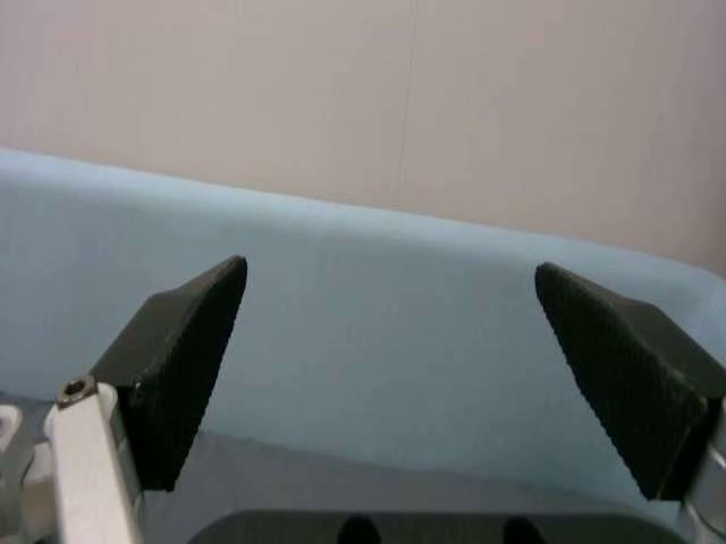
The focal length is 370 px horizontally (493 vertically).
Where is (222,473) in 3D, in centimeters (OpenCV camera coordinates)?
(-15.9, 17.4, 42.4)

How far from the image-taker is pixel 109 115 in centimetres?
49.7

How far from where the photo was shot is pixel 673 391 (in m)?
0.076

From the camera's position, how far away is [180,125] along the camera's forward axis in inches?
19.39

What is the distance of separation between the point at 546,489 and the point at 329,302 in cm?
30.5

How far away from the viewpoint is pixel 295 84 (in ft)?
1.557

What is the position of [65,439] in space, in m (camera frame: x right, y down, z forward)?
(-0.053, 0.022, 0.065)

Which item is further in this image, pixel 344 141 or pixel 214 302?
pixel 344 141

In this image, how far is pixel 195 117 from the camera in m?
0.490

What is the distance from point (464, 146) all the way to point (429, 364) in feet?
0.718

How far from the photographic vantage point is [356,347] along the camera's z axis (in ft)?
1.333

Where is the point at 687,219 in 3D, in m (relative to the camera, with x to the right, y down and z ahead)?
(0.431, -0.054, 0.474)

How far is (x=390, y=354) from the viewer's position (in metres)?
0.405

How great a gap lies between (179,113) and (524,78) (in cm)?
45.2

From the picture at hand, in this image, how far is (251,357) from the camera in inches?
16.33

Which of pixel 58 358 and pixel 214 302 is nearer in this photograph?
pixel 214 302

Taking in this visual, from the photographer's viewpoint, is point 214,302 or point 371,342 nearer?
point 214,302

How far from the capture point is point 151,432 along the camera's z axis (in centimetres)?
7.5

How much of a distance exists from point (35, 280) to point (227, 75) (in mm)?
291

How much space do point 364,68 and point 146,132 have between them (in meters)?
0.303

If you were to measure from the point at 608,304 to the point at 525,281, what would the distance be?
31.8 cm
